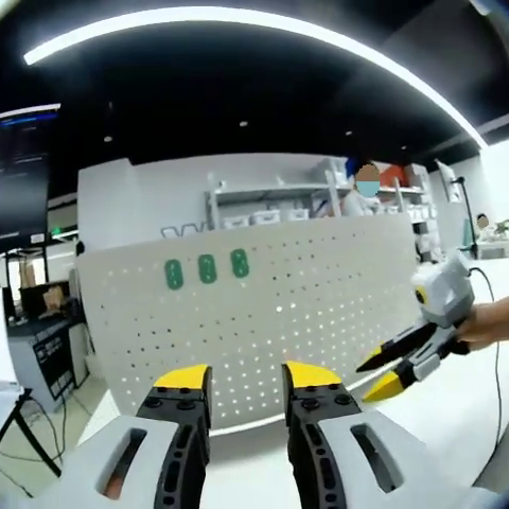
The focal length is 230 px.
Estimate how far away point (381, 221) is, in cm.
42.1
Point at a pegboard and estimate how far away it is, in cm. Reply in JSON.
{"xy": [261, 318], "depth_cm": 35.7}
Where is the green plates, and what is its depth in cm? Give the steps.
Pixel: (207, 267)
Opposite edges: (205, 254), (208, 284)
Apparent span = √((208 − 205)² + (284 − 254)²) = 30 px
Real span ≈ 4.5 cm
Depth = focal length × real span ÷ apparent span = 230 × 4.5 ÷ 30 = 34.5 cm
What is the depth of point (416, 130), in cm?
243.0
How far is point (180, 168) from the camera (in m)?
2.783
